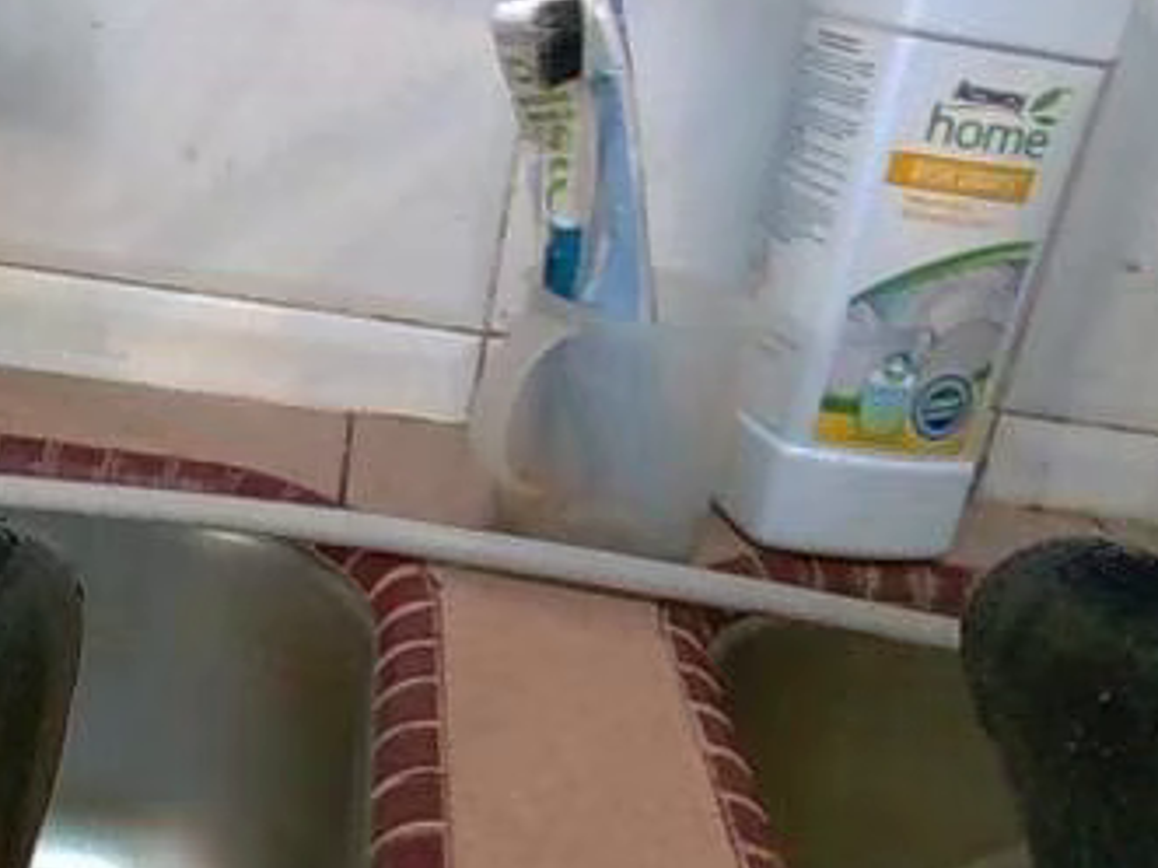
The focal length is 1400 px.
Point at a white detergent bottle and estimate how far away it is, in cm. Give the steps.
Position in the image: (970, 8)
Edge pixels: (789, 129), (1051, 216)
Size in pixels = √((1051 − 789)² + (216 − 129)²) = 276 px
Physical size ≈ 8.3 cm
Depth = focal length × physical size / size in pixels = 1400 × 8.3 / 276 = 42.1 cm
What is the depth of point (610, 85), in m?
0.364
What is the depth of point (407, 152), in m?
0.492
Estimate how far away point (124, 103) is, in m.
0.485
